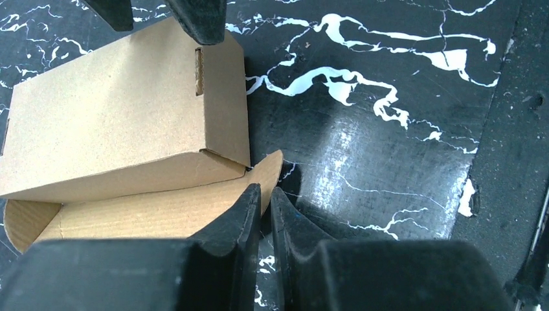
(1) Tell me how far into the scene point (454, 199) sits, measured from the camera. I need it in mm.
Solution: 142
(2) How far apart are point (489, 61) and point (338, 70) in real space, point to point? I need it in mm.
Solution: 81
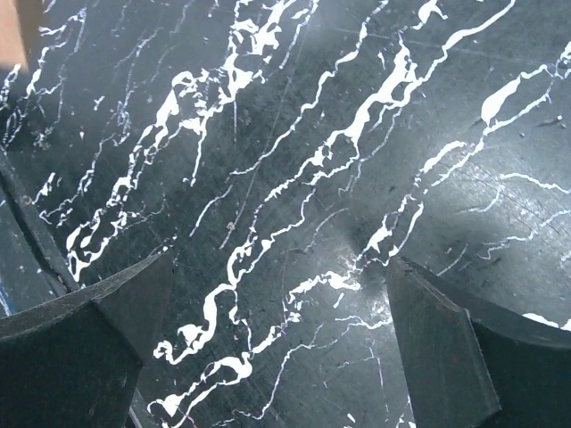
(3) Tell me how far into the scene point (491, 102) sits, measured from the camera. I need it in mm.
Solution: 211
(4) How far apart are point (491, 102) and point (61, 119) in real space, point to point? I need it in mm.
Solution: 372
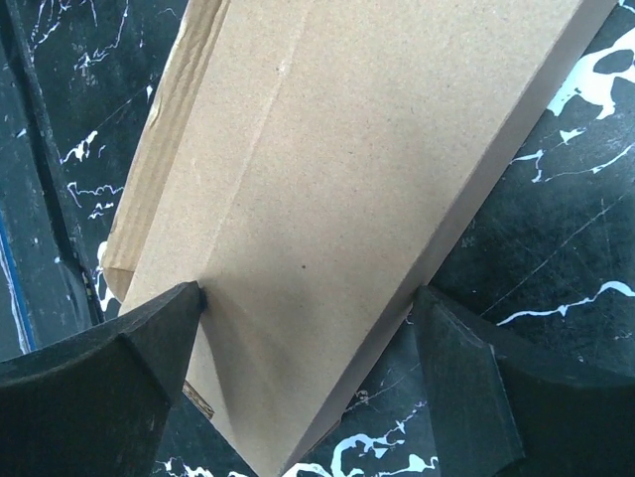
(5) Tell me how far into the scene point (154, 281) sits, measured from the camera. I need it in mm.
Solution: 163
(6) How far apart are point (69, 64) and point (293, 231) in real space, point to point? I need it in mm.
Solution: 228
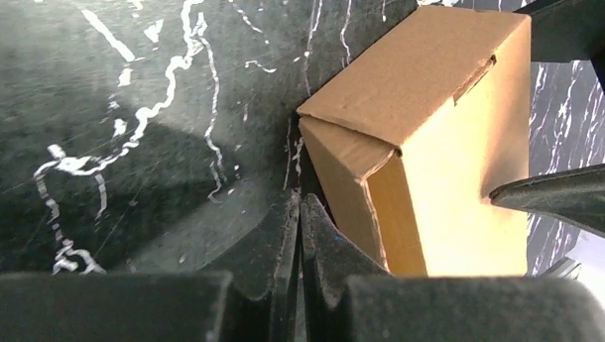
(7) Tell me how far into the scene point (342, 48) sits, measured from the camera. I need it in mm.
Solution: 175
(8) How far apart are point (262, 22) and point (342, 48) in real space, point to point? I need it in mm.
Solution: 43
